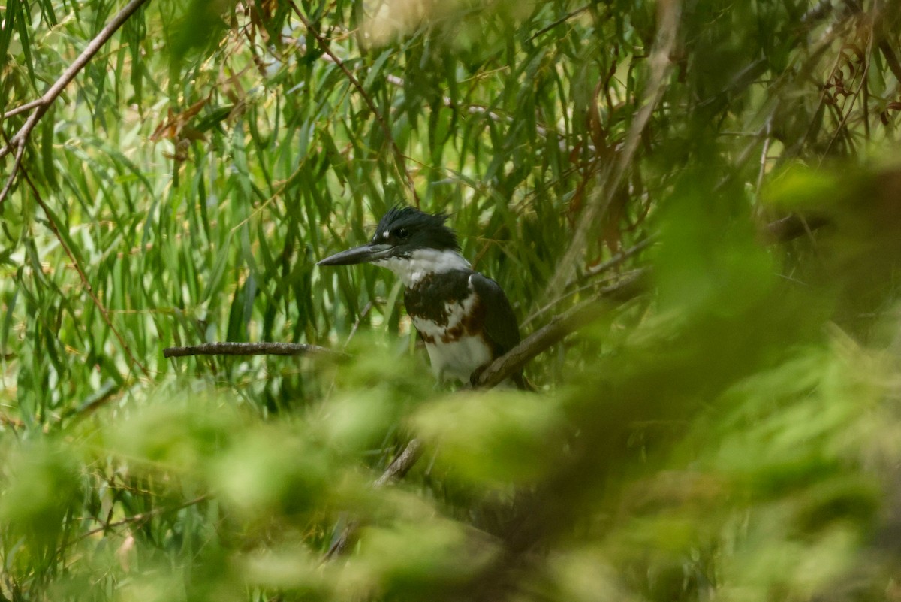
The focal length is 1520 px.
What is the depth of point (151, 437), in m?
0.64
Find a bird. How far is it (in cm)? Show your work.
Pixel: (441, 294)
Edge pixels: (382, 218), (526, 389)
Apparent size = sqrt((526 - 382)**2 + (389 - 218)**2) = 224 px
Actual size ~ 20.5 cm
Distance from the camera = focal length * actual size / apparent size = 1520 * 20.5 / 224 = 139.1 cm
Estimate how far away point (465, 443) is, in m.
0.63
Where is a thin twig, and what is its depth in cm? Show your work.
Pixel: (81, 271)
Edge pixels: (4, 134), (148, 378)
Apparent size = sqrt((148 - 4)**2 + (378 - 134)**2) = 283 px
Actual size ~ 22.3 cm
Distance from the camera = focal length * actual size / apparent size = 1520 * 22.3 / 283 = 119.8 cm
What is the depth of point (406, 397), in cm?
74.0
